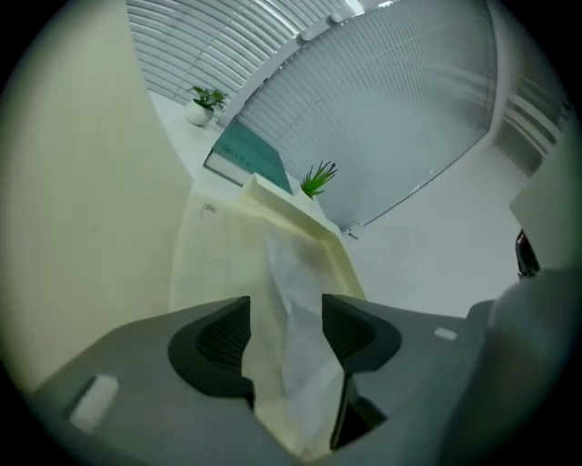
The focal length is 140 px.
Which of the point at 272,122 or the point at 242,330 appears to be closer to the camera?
the point at 242,330

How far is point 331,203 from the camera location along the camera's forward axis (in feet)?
2.41

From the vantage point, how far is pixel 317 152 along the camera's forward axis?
0.51 metres

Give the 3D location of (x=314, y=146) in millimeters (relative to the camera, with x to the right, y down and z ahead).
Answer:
(89, -339, 483)

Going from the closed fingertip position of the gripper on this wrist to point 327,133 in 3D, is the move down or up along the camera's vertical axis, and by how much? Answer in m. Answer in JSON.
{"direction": "up", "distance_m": 0.424}

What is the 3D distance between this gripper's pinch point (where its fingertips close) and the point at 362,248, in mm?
1022

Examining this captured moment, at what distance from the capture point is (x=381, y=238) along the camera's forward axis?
2.937 feet

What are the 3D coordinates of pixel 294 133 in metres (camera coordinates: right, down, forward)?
(0.010, -0.367, 0.443)

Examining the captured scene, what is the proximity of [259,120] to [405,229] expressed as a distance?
41.66 inches

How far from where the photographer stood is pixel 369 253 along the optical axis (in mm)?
933

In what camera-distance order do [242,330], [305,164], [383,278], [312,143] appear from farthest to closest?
[383,278] → [305,164] → [312,143] → [242,330]

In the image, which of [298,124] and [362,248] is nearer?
[298,124]

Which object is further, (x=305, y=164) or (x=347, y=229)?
(x=347, y=229)

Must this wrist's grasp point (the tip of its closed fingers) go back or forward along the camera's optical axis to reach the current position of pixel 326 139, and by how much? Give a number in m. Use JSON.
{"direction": "forward", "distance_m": 0.350}

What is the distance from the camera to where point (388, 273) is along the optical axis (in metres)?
0.82

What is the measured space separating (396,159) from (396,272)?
27.94 inches

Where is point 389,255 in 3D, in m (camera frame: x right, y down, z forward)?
(0.688, 0.161, 0.836)

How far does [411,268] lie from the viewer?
0.72 m

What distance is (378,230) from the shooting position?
0.92 metres

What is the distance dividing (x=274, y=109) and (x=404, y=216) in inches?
39.95

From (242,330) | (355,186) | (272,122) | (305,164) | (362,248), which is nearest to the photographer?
(242,330)

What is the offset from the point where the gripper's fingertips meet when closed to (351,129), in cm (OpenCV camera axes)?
(21.6, -43.8, 30.8)

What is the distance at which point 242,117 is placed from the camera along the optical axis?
0.39 m

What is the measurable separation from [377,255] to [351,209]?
1.309 ft

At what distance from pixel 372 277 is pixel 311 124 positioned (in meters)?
1.00

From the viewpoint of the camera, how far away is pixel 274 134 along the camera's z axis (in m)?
0.44

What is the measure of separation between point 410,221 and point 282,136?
966mm
